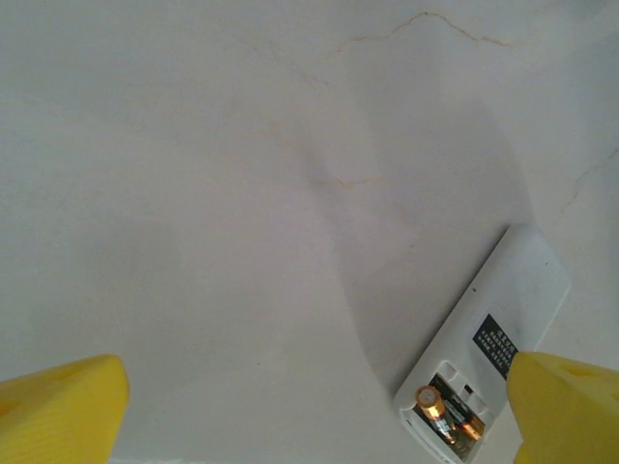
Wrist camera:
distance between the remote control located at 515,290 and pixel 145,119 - 196 mm
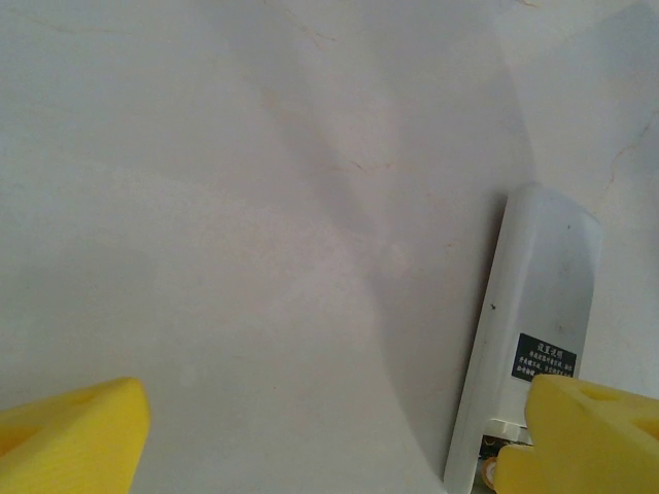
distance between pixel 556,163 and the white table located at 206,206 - 182 mm
